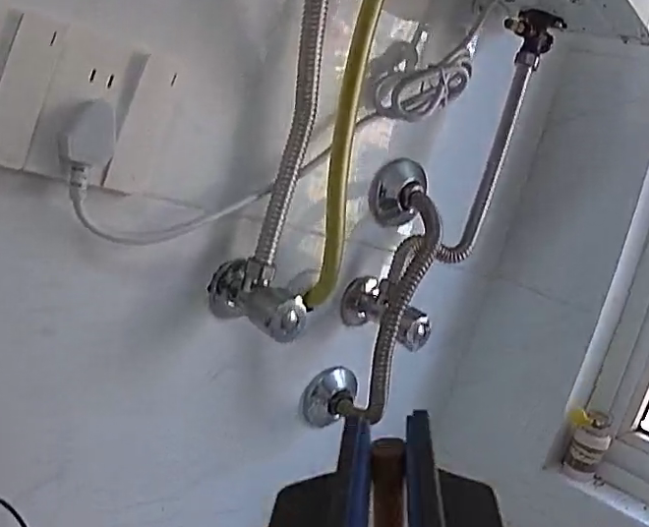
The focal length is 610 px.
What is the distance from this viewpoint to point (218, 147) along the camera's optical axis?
1.374 feet

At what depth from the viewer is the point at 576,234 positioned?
2.112 feet

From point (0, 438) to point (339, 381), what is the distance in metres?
0.32

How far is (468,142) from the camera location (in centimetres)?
60.0

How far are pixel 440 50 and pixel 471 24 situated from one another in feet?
0.17

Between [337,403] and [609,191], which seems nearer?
[337,403]

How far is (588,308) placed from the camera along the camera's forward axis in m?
0.62

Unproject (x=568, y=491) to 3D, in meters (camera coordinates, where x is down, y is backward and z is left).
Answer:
(0.256, -0.604, -0.271)

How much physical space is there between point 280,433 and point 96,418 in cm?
19.3

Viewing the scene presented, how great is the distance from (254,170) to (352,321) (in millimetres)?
190

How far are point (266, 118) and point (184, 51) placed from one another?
8.6cm

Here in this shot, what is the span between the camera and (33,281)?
360 millimetres

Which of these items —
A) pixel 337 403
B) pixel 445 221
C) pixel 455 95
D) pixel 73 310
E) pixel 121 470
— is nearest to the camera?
pixel 73 310

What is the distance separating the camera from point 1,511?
382mm

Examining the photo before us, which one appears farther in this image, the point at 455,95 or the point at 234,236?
the point at 455,95

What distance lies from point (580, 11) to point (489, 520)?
51.3 cm

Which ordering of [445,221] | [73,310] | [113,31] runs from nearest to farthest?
[113,31] → [73,310] → [445,221]

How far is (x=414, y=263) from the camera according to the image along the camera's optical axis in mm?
485

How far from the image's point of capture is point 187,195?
0.41 metres

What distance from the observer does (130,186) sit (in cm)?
37.7

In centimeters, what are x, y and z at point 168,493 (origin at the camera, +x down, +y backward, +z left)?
(19.6, -48.6, 13.9)

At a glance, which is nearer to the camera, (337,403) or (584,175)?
(337,403)

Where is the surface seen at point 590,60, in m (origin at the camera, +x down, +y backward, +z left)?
(-0.252, -0.654, -0.317)
